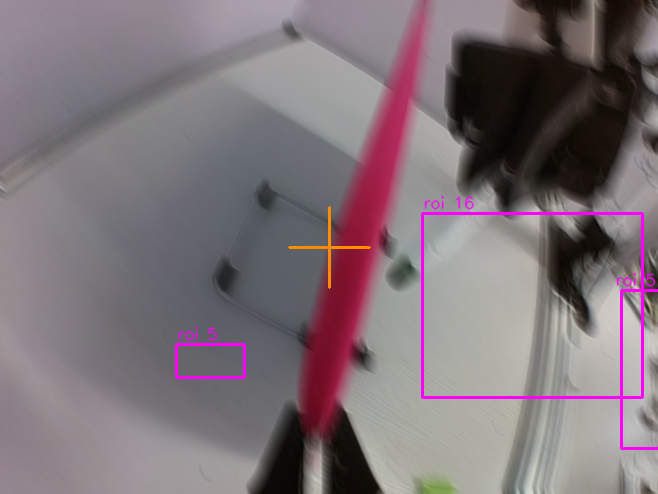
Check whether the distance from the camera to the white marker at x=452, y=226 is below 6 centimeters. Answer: no
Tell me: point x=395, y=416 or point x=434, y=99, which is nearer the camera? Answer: point x=395, y=416
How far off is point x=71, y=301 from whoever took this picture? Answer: 27.7 centimeters
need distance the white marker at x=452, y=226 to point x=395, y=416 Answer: 31.6 centimeters
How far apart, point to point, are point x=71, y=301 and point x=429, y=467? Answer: 40.6 centimeters
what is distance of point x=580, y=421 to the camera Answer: 40.9 centimeters
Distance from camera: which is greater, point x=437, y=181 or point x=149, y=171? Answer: point x=437, y=181
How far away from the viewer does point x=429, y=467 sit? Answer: 31.1 centimeters
